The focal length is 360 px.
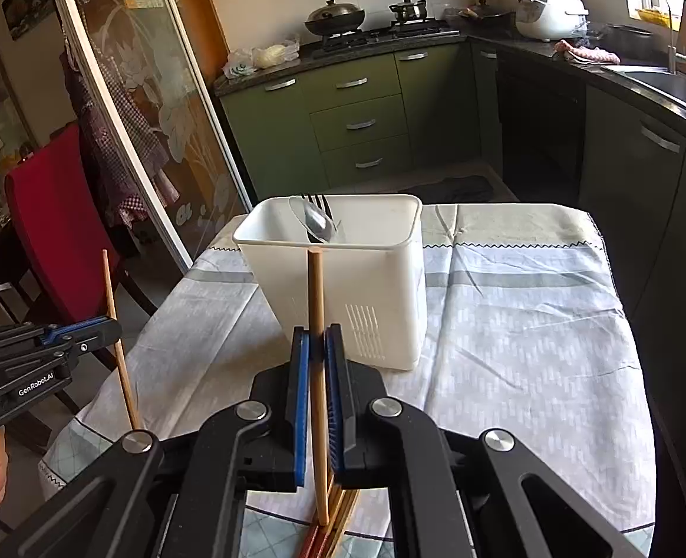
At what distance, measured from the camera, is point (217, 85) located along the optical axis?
1504 millimetres

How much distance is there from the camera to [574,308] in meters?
0.33

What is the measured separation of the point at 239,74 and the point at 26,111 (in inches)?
74.85

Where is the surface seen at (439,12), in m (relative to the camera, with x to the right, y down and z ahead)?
(0.632, -1.582, 1.709)

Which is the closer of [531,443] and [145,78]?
[531,443]

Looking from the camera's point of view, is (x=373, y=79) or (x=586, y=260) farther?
(x=373, y=79)

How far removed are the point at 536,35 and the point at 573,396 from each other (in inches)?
56.40

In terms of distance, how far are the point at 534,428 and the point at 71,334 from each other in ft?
1.18

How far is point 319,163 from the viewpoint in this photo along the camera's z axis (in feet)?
5.94

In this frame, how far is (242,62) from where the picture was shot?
159.1cm

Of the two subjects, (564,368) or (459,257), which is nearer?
(564,368)

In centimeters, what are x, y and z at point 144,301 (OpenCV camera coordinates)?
(-84.2, 10.9, 138.4)

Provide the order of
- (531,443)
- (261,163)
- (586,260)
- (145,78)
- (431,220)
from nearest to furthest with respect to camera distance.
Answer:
1. (531,443)
2. (586,260)
3. (431,220)
4. (145,78)
5. (261,163)

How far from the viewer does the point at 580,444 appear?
0.766 feet

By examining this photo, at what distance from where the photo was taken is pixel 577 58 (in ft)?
2.46

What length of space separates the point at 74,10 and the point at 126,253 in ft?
5.95

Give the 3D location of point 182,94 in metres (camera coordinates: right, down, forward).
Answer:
(-0.627, -0.729, 1.208)

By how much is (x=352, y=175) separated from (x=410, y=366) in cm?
166.9

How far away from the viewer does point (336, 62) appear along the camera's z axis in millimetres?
1458

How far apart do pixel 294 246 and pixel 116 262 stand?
1.27 meters

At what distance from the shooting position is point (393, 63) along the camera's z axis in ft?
4.84

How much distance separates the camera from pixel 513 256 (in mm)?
411

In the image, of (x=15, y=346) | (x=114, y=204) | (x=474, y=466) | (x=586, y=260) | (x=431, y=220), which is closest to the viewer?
(x=474, y=466)
